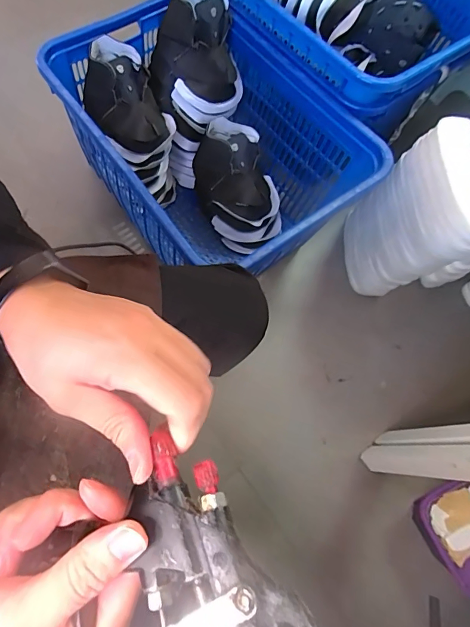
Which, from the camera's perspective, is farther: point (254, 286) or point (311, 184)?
point (311, 184)

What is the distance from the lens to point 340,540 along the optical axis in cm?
103.0

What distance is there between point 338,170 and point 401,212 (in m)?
0.17

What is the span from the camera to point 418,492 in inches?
43.06

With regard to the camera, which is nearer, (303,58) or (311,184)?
(303,58)

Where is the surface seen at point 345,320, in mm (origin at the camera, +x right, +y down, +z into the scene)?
(284, 4, 1179)

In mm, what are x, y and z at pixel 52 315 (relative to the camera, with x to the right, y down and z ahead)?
(-110, 0, 224)

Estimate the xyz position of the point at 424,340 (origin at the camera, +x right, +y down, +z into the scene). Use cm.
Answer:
(49.5, 5.6, 122.2)

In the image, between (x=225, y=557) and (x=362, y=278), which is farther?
(x=362, y=278)

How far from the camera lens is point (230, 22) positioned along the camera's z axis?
3.014 ft

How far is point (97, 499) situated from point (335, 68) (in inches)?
38.27

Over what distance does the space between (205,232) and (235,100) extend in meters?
0.37

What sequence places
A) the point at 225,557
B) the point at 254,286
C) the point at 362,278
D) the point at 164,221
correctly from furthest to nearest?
the point at 362,278, the point at 164,221, the point at 254,286, the point at 225,557

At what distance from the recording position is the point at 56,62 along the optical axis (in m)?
0.87

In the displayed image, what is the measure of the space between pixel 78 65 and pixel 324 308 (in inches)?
37.04

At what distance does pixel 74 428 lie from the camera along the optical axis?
428 millimetres

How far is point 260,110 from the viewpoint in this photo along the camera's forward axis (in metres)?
1.11

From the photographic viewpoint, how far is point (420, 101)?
112.4 cm

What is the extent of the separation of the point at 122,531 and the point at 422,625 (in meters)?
1.07

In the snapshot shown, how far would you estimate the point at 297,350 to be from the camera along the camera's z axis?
1132 mm

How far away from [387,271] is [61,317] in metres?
0.92

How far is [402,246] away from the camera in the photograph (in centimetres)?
95.4

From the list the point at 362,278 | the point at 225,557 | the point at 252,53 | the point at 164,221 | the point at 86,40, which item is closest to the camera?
the point at 225,557
